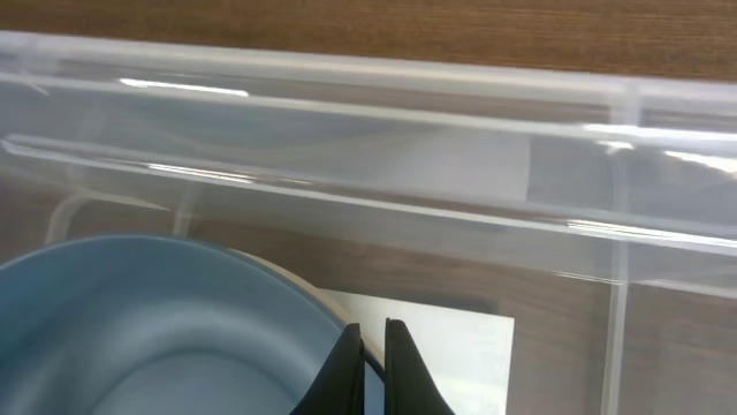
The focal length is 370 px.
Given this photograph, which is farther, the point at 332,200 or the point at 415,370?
the point at 332,200

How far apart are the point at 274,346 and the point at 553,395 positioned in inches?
4.66

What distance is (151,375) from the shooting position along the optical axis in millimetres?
158

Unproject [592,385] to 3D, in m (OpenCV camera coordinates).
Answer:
(0.095, 0.075, 0.155)

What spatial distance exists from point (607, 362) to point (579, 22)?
15.8 centimetres

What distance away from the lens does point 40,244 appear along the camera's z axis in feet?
0.666

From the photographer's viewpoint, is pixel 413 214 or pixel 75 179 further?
pixel 75 179

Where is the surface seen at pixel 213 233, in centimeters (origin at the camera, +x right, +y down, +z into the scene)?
(-7.7, 1.4, 18.9)

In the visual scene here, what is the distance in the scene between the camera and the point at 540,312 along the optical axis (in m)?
0.163

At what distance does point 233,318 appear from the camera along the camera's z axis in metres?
0.150

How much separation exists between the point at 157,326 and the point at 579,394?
17.9cm

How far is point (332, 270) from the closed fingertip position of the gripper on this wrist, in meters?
0.085

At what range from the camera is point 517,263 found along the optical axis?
167 mm

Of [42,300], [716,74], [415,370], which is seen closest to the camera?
[415,370]

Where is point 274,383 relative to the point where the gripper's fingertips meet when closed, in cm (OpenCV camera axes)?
(-3.7, 3.8, 5.7)

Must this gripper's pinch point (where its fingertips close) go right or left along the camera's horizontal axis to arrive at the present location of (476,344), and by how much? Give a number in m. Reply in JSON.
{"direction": "right", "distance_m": 0.049}

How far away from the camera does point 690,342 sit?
0.152m

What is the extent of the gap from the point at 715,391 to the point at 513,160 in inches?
4.78

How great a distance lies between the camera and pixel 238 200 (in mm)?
190

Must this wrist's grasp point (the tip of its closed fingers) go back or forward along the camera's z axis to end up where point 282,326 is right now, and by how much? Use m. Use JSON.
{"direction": "forward", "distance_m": 0.051}

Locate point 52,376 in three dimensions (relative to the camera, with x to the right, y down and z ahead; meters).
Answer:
(-0.128, 0.070, 0.152)

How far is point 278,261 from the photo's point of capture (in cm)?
18.3

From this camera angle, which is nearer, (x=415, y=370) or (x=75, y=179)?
(x=415, y=370)

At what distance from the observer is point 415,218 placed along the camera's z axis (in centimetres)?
17.6

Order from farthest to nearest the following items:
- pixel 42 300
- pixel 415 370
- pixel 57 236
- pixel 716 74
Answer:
1. pixel 57 236
2. pixel 716 74
3. pixel 42 300
4. pixel 415 370

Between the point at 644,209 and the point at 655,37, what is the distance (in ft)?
0.275
